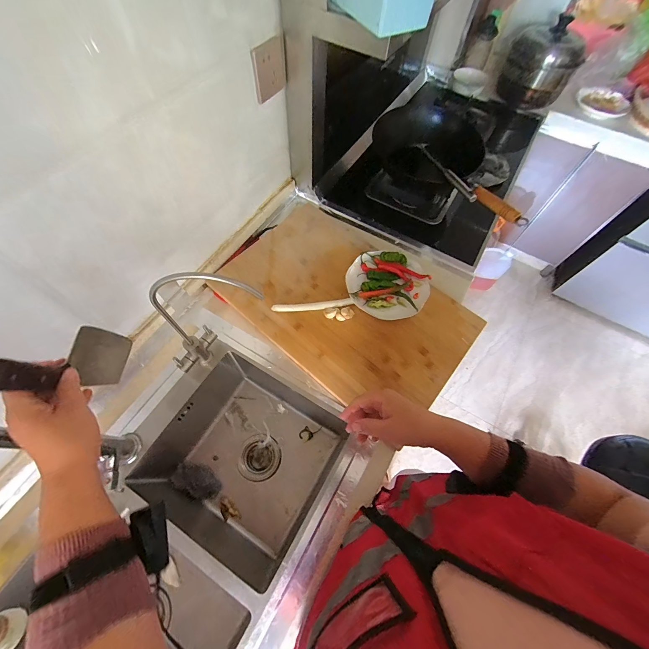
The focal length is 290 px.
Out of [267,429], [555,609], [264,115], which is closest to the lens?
[555,609]

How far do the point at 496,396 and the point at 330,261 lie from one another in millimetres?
1137

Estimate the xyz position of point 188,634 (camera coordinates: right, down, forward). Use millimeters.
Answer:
(-280, 638, 607)

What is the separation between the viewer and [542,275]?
1.635 meters

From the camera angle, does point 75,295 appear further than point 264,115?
No

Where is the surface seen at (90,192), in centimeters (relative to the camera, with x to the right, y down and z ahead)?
(-34.9, -19.7, 43.9)

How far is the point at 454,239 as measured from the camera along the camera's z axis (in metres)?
1.393

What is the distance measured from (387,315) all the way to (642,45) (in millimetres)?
1414

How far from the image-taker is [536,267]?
5.352 ft

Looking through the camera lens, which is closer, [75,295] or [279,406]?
[75,295]

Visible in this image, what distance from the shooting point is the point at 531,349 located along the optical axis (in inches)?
58.58

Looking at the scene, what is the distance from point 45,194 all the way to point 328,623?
607 millimetres

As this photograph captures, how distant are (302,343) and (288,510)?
407mm

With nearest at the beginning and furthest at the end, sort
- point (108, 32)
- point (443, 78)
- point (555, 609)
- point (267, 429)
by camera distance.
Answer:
point (555, 609) < point (108, 32) < point (267, 429) < point (443, 78)

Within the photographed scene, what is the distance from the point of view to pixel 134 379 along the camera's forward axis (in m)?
0.649

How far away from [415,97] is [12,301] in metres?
1.414

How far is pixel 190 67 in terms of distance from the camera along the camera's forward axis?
490mm

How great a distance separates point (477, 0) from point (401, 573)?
1.573 meters

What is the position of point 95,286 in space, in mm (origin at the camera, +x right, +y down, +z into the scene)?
(-406, -68, 523)

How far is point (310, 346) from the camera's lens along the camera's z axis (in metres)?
0.676

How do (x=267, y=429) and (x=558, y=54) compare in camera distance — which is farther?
(x=558, y=54)

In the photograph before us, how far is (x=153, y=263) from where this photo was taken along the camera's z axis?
1.982 feet

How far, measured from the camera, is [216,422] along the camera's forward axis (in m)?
0.776
